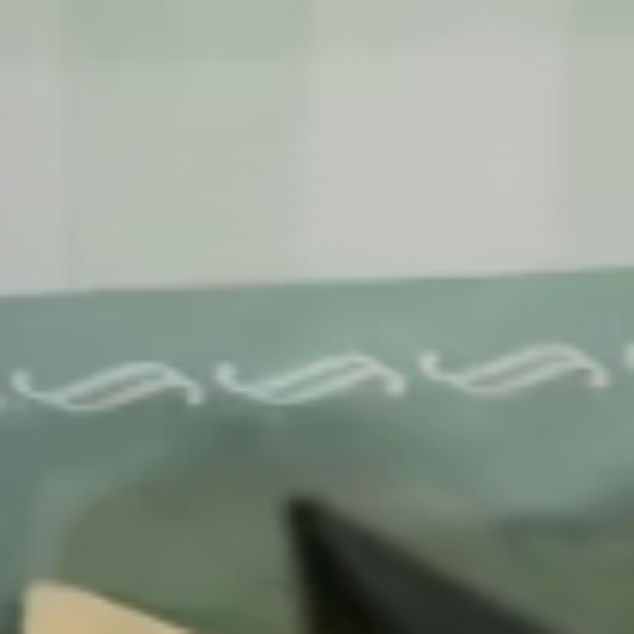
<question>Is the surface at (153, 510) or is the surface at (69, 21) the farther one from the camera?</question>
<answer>the surface at (153, 510)</answer>
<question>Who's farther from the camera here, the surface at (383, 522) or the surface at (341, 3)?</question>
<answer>the surface at (383, 522)</answer>
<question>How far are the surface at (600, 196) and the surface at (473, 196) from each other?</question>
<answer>0.9 inches</answer>
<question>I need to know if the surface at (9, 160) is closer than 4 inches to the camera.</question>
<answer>no</answer>
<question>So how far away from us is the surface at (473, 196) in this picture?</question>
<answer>10.1 inches</answer>
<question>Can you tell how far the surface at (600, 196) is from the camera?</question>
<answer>10.3 inches</answer>
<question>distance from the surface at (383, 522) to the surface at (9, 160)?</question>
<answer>4.1 inches</answer>
